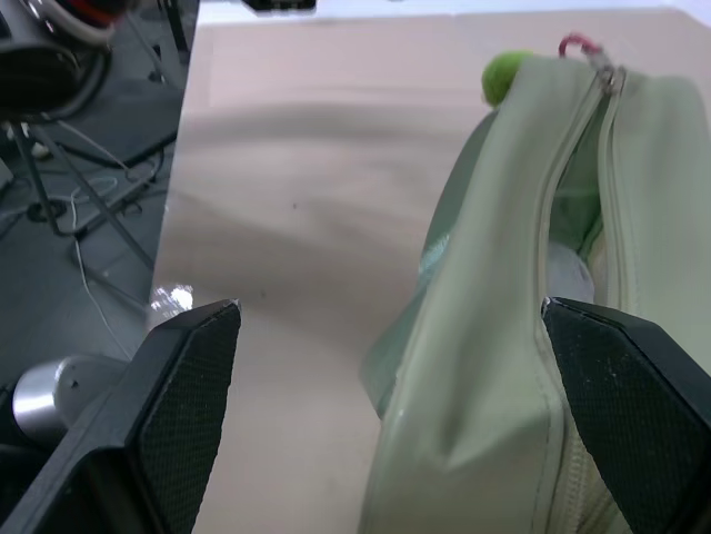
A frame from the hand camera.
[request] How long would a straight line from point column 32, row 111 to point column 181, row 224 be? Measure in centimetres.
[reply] Just about 13.2 centimetres.
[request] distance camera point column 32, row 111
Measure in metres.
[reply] It's about 0.320 metres away.
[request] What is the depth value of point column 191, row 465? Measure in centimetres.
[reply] About 7.0 centimetres from the camera.
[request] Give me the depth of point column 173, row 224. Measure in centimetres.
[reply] Maybe 35.1 centimetres.
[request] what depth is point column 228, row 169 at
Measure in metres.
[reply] 0.405 metres or so.
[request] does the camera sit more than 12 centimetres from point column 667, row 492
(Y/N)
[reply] N.
